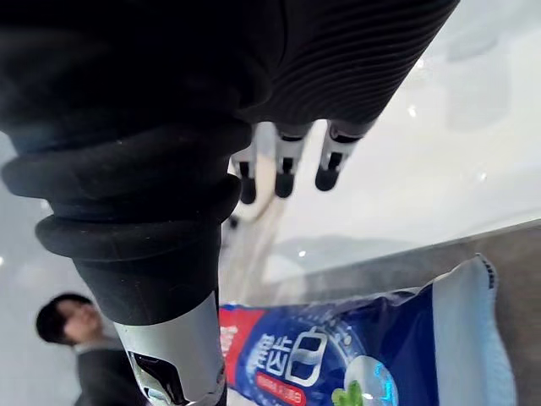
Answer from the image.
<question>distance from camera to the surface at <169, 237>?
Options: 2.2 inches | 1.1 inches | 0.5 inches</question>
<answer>2.2 inches</answer>
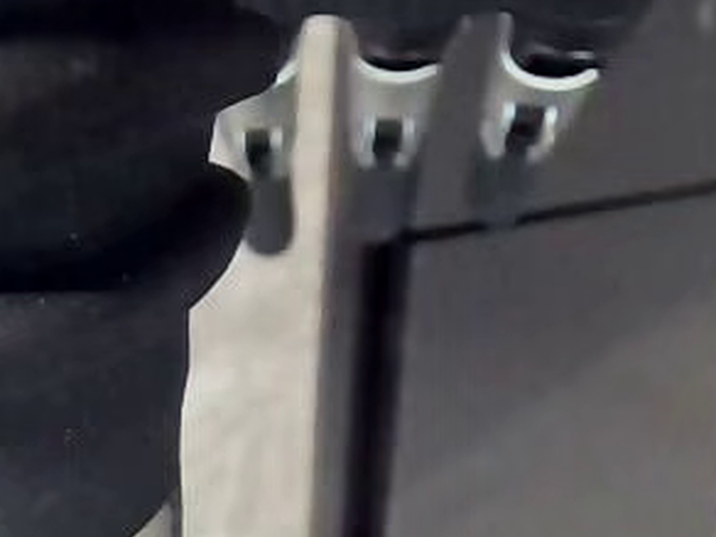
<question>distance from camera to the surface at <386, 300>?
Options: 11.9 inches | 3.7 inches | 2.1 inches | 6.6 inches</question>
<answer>11.9 inches</answer>
